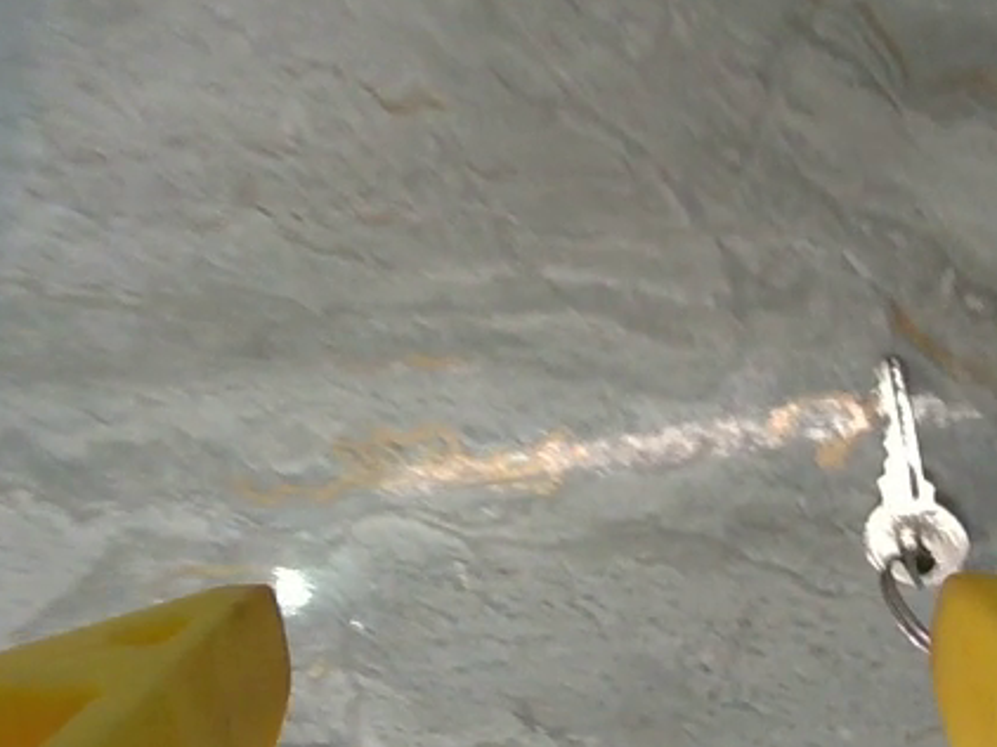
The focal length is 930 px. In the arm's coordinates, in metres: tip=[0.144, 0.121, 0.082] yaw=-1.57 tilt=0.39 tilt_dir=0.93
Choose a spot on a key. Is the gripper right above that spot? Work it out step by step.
Key: at (898, 471)
Where the gripper would land: (733, 405)
Gap right in the picture ~ 0.027 m
Gap up in the picture ~ -0.010 m
Picture right, in the arm's axes = (cos(yaw), sin(yaw)) = (cos(-1.57), sin(-1.57)) = (0.001, -1.000)
Picture up, in the arm's axes = (-sin(yaw), cos(yaw)) = (1.000, 0.001)
Move = gap right * picture right + gap up * picture up = 0.027 * (0.001, -1.000) + (-0.010) * (1.000, 0.001) = (-0.010, -0.027) m
Target = tip + move = (0.144, 0.121) + (-0.010, -0.027) = (0.134, 0.094) m
Distance to move = sqrt((-0.010)**2 + (-0.027)**2) = 0.029 m
Lined up (within 0.02 m)? 0.029 >= 0.02, so no
